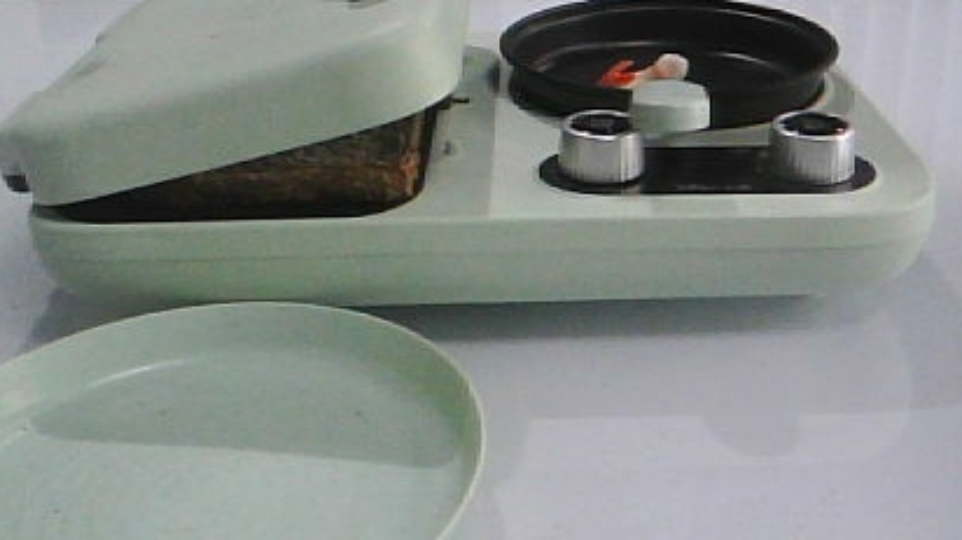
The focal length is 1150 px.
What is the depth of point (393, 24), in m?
0.41
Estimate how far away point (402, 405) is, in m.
0.41
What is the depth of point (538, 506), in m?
0.37
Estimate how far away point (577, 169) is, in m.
0.45
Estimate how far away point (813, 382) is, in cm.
43.3
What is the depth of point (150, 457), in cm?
37.9
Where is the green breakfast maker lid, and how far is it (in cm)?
(274, 54), 40.6 cm
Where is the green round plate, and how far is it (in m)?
(157, 503), 0.356 m
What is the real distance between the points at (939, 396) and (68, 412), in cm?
31.3
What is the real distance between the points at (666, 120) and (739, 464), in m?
0.12
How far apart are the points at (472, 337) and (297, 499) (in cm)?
12.4
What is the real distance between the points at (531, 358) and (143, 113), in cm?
17.0
